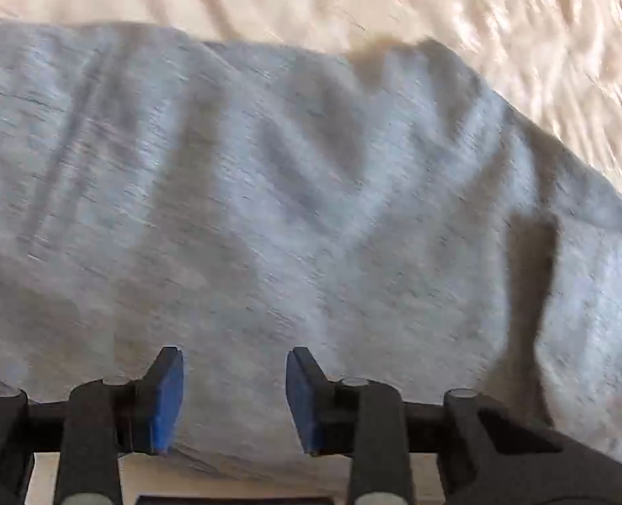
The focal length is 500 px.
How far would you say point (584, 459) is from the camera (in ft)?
0.225

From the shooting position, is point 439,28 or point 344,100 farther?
point 439,28

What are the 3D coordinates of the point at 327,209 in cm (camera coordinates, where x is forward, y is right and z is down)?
(28.0, 0.9, -2.4)

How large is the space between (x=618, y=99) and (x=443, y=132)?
0.887 ft

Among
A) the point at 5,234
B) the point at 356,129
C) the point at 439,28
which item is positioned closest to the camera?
the point at 5,234

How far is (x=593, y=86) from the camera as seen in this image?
1.338ft

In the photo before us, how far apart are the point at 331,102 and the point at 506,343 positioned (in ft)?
0.599

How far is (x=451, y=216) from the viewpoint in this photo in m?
0.299

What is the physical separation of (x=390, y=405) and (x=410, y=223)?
20.8cm

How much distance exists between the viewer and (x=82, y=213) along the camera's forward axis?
25.1 cm

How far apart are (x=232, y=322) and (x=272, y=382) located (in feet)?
0.125

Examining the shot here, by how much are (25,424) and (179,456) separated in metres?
0.174

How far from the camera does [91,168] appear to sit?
0.257 m

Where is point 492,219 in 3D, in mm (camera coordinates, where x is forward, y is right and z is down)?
(304, 116, -21)

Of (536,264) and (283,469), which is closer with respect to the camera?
(283,469)

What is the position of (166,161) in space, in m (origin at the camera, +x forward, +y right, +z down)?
(0.267, -0.080, -0.051)

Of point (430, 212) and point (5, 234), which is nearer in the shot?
point (5, 234)

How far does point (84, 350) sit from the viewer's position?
9.29 inches

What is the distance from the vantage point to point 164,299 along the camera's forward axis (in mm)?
251

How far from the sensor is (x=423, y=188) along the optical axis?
29.6cm

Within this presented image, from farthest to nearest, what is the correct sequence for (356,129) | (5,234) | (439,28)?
(439,28), (356,129), (5,234)

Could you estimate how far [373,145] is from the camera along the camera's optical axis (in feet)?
0.941

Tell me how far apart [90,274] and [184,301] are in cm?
5.3
